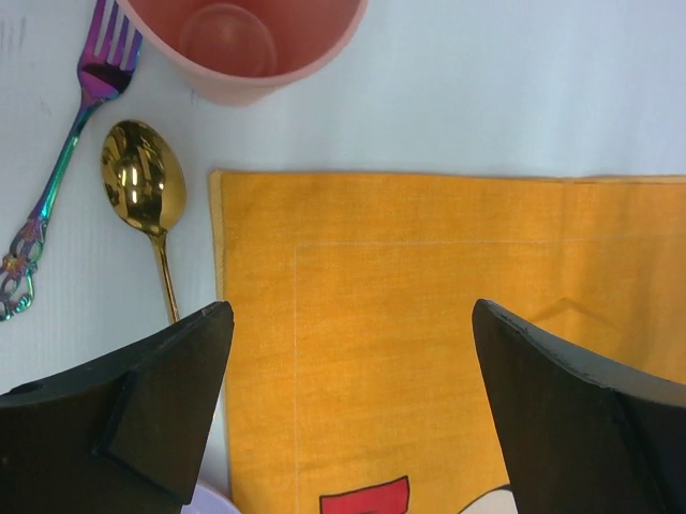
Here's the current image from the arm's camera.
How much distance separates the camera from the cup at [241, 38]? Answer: 250 millimeters
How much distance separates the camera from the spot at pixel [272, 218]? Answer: 273 millimeters
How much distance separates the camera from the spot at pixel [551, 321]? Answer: 353 millimeters
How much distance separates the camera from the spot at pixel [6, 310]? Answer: 236 millimeters
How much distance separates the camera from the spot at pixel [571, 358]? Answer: 91 millimeters
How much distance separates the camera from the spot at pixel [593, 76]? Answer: 331 millimeters
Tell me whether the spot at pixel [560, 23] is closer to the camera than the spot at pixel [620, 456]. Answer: no
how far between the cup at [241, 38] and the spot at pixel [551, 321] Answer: 319 millimeters
